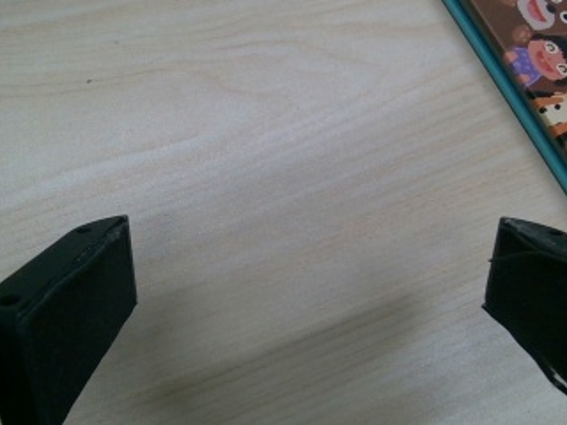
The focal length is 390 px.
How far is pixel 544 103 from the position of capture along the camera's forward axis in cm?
14.6

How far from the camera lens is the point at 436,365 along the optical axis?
11.0cm

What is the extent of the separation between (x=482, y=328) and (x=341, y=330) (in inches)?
1.70

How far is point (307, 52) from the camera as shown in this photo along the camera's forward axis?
0.473 feet

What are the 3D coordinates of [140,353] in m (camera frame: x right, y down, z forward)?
(-0.039, 0.038, 0.104)

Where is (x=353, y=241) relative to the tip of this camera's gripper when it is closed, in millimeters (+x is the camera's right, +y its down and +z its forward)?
(14, 2, 7)

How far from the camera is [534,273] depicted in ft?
0.257

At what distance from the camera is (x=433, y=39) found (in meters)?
0.152

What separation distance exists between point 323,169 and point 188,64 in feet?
0.202

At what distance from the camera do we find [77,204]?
116 mm

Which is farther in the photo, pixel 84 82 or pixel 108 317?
pixel 84 82

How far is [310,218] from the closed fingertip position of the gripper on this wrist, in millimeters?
10

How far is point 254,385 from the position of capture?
0.340 feet

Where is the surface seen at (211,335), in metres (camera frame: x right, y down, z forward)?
(-0.020, 0.034, 0.107)

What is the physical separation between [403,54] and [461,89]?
26 millimetres

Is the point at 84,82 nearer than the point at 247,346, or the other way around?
the point at 247,346

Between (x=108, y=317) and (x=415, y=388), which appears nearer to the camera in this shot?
(x=108, y=317)

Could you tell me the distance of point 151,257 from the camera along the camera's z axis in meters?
0.113

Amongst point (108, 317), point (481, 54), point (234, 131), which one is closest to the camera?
point (108, 317)

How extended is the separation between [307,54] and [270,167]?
0.050 m

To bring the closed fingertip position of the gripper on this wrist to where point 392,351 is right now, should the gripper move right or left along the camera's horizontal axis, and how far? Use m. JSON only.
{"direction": "right", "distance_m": 0.023}

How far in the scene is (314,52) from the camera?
0.144 metres

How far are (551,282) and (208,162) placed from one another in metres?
0.096

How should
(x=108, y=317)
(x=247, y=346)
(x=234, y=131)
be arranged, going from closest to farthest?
(x=108, y=317), (x=247, y=346), (x=234, y=131)

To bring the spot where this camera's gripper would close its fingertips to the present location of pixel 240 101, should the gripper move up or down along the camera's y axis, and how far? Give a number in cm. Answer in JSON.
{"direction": "up", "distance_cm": 4.6}

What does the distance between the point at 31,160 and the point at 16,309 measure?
8.3 centimetres

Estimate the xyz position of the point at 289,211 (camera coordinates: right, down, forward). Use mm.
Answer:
(2, 0, 122)
